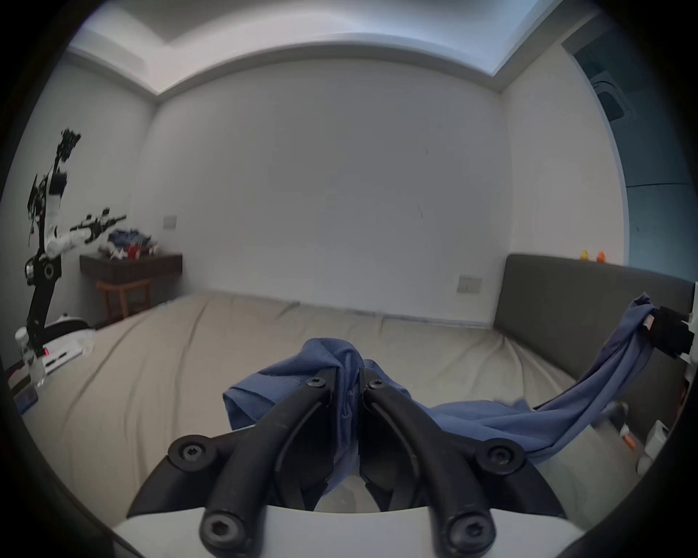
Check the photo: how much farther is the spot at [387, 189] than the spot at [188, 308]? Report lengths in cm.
About 23.0 centimeters.
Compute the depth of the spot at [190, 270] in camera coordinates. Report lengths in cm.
About 121.5 centimeters.
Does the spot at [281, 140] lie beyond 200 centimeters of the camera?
No.
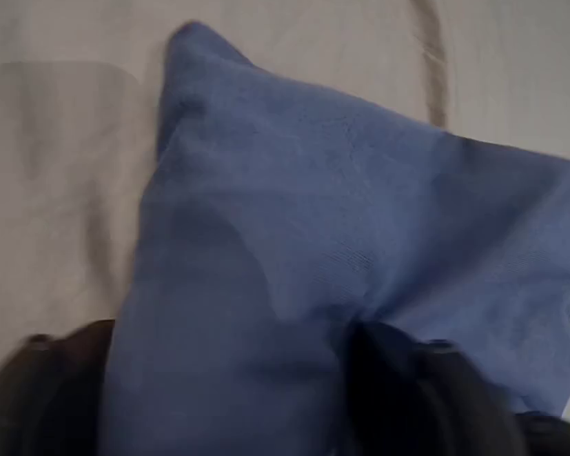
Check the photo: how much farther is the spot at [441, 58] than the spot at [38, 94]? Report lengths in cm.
About 7.9 centimeters.
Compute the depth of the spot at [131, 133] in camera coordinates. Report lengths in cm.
About 12.6 centimeters.
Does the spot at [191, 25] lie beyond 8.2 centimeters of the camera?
Yes.
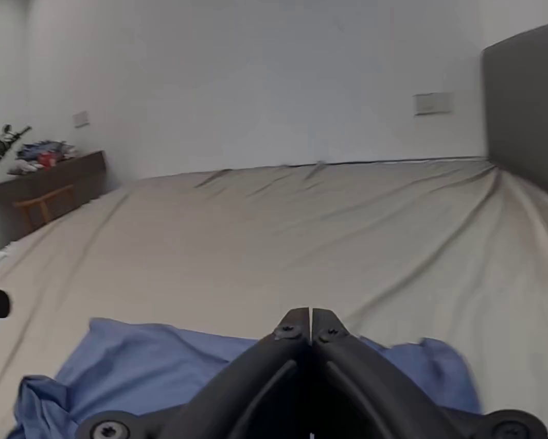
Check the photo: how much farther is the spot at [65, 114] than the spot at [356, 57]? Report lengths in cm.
About 63.2 centimeters.
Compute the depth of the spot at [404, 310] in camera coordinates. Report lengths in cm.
About 39.0 centimeters.
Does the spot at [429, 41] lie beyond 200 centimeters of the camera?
No.
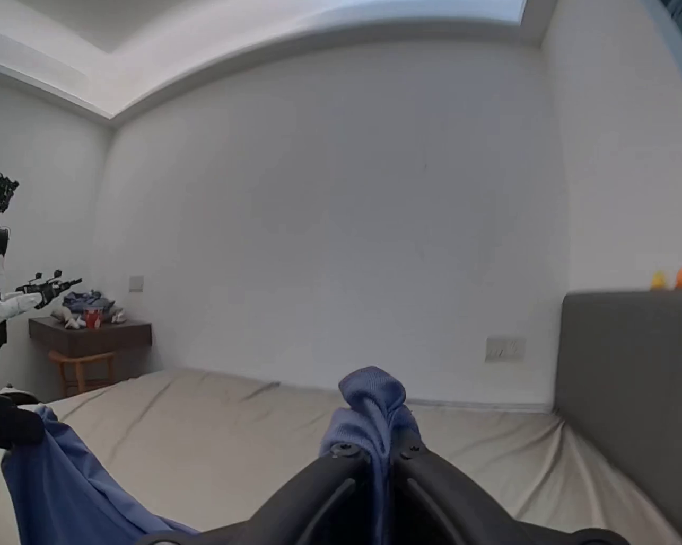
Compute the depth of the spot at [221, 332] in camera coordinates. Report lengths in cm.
About 148.8 centimeters.
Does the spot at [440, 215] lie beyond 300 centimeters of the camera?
No.
